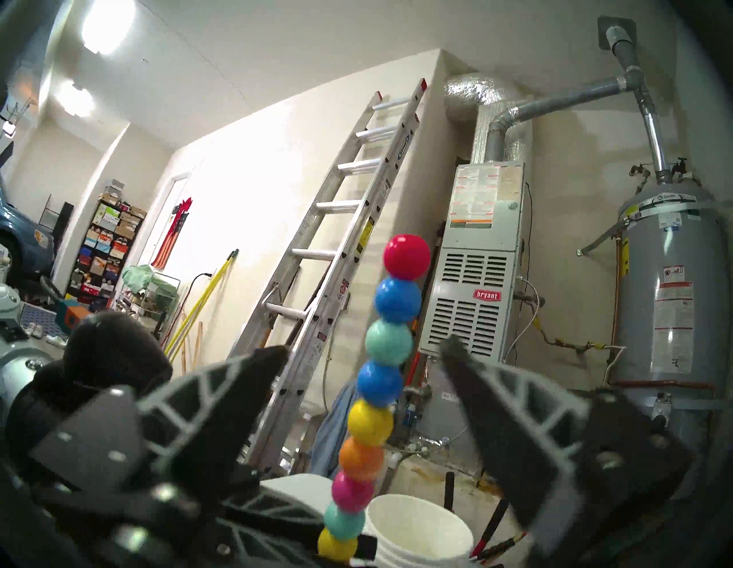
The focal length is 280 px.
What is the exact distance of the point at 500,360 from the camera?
1.077 meters

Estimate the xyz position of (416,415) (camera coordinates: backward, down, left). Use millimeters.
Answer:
(-1315, 667, -268)

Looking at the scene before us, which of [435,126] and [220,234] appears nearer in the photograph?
[435,126]

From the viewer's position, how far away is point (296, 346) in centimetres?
105.3

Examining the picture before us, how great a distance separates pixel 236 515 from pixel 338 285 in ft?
3.581

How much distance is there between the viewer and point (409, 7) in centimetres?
163.5

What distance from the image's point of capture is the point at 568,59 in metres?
1.565

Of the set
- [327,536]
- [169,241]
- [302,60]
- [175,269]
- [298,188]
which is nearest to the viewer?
[327,536]

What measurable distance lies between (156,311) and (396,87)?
2.691 meters

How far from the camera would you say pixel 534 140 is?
6.769 ft

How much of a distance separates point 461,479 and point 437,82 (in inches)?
93.62

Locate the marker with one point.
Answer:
[386, 341]

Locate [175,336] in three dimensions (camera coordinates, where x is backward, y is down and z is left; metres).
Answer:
(-2.025, 0.450, 1.451)

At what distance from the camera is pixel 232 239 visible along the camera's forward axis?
7.583 ft

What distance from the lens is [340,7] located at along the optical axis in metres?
1.753

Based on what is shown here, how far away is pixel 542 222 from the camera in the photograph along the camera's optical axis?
1.844m

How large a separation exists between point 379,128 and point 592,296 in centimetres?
167.0

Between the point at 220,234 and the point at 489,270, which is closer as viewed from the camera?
the point at 489,270
